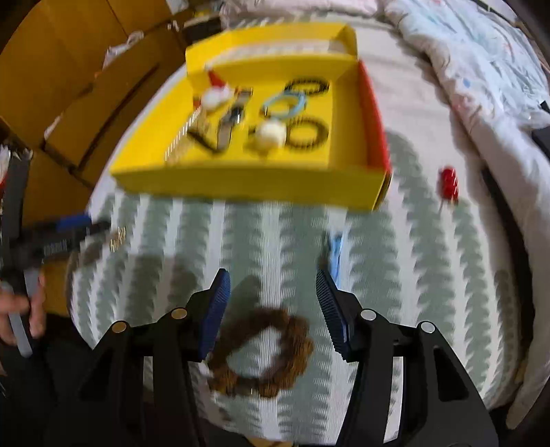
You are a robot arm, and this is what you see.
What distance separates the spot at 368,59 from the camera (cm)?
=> approximately 31.2 cm
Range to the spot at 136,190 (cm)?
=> approximately 25.9 cm
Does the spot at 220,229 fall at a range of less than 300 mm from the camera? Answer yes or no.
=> yes
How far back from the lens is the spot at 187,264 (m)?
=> approximately 0.220 m
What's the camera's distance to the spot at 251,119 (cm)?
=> approximately 27.9 cm
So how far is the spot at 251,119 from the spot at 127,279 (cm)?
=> approximately 27.7 cm
